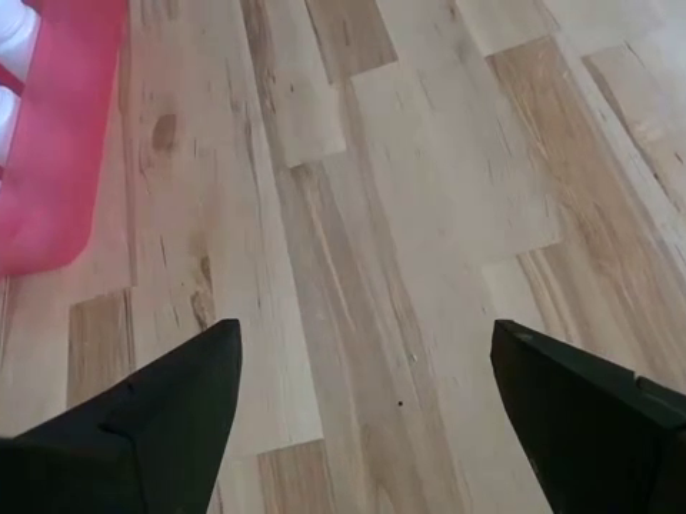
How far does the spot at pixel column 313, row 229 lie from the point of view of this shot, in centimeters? 24.4 cm.
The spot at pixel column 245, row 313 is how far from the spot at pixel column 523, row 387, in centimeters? 16.5 cm.
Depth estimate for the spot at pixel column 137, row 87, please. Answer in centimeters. 31.9 cm.
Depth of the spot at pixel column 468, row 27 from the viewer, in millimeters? 275 mm.
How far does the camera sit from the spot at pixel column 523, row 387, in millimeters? 93 mm.
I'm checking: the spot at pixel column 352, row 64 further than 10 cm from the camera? Yes.
